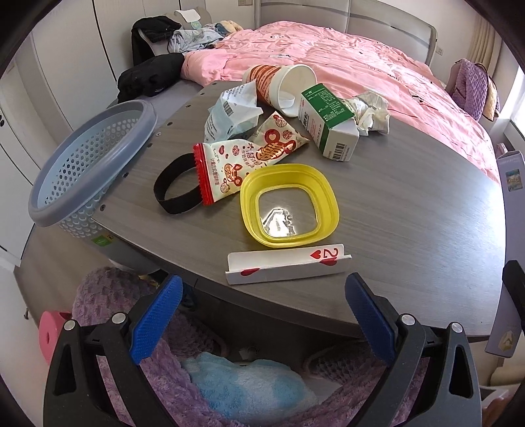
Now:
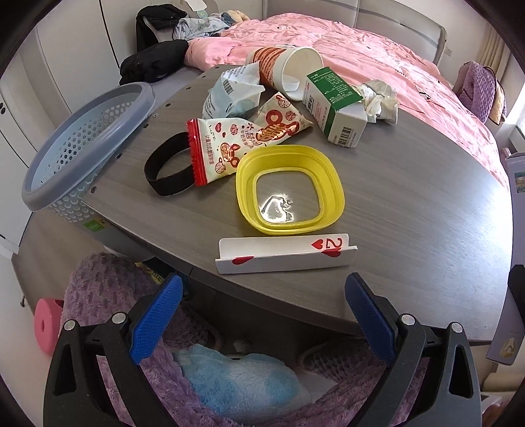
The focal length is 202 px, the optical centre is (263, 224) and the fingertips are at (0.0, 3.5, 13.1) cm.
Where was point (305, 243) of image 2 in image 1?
[304, 254]
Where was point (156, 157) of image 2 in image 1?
[164, 178]
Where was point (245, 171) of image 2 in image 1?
[248, 190]
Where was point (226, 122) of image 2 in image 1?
[228, 144]
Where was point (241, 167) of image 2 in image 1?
[244, 187]
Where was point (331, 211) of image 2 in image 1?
[327, 224]
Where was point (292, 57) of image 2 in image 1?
[287, 76]
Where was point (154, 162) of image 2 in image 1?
[162, 182]
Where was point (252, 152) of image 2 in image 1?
[253, 172]
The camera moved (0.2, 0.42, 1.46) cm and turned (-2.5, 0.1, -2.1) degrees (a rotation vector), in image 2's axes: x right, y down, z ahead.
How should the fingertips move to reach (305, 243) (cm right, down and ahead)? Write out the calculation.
Match in image 1: (304, 254)
Lens distortion: small
With the camera's turn undone = (304, 254) rotated by (2.5, -0.1, 2.1) degrees = (302, 247)
Disparity in y = 247 - 243 = 4 px, too small to triangulate
Estimated depth ~ 12.0 cm
Right of the camera = (x - centre x) * depth / focal length = (305 - 263) * 12.0 / 202 = 2.5 cm
Down from the camera = (y - centre y) * depth / focal length = (243 - 224) * 12.0 / 202 = 1.1 cm
From the fingertips = (right, down, depth) - fingertips = (2.5, 1.1, 12.0) - (0.0, 3.5, 13.1) = (2.5, -2.4, -1.1) cm
Would the fingertips close on that exact spot? no
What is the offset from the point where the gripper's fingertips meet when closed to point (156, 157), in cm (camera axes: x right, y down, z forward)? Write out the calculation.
Match in image 1: (164, 178)
Lens distortion: too large to triangulate
Estimated depth ~ 14.9 cm
Right of the camera ~ -9.2 cm
Down from the camera ~ -5.7 cm
From the fingertips = (right, down, depth) - fingertips = (-9.2, -5.7, 14.9) - (0.0, 3.5, 13.1) = (-9.2, -9.2, 1.8) cm
Would the fingertips close on that exact spot? no
